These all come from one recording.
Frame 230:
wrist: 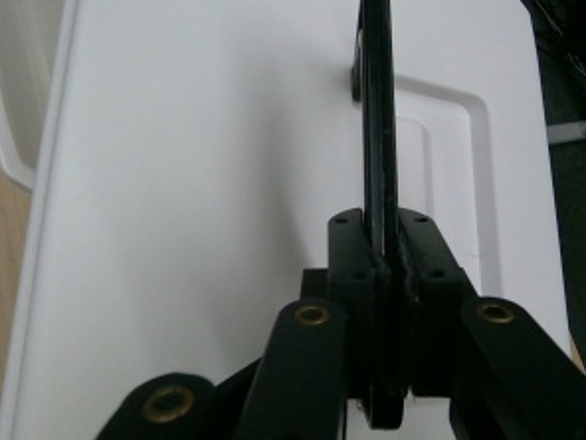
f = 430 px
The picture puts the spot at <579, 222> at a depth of 4.5 feet.
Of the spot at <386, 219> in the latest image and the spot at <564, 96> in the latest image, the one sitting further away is the spot at <564, 96> in the latest image.
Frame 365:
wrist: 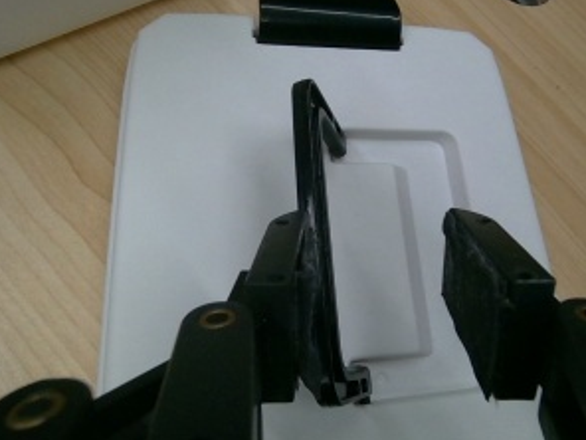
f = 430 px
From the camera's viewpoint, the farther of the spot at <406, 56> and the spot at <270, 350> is the spot at <406, 56>.
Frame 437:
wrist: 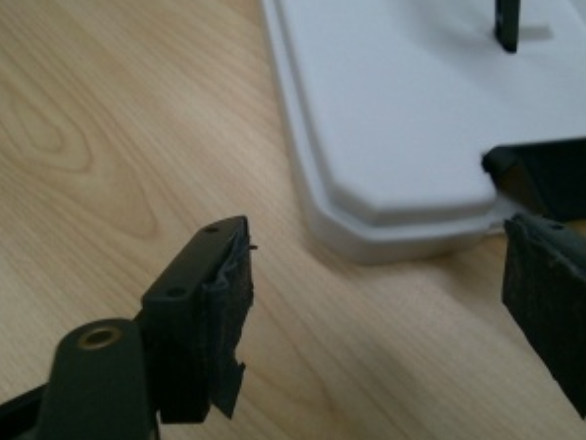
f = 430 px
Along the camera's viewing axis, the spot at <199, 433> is 0.4 feet out.
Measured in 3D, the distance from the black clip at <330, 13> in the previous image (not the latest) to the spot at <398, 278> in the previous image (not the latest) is 0.4 feet.
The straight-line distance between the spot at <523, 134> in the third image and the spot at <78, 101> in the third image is 0.5 feet.
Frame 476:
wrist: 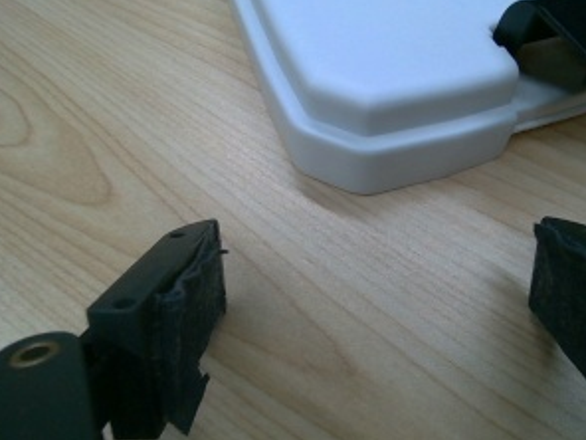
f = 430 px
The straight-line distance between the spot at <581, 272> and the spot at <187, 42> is 0.5 feet.
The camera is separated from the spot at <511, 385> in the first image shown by 0.2 feet.
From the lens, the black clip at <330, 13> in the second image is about 0.6 feet away.
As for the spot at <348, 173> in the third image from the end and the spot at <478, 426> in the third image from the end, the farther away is the spot at <348, 173> in the third image from the end.
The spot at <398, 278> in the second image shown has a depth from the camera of 0.6 feet.
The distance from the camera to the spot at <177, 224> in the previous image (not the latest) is 0.5 feet.
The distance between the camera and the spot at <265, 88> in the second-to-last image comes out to 0.6 feet.
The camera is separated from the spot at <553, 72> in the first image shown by 4.9 feet.
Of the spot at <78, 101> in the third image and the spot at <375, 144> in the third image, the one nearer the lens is the spot at <375, 144> in the third image.
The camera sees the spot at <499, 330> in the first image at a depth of 0.2 feet.
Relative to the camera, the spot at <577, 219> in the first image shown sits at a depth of 4.5 feet.
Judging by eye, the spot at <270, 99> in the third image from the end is 0.6 feet from the camera.
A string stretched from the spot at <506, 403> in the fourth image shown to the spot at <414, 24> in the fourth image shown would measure 0.3 feet.
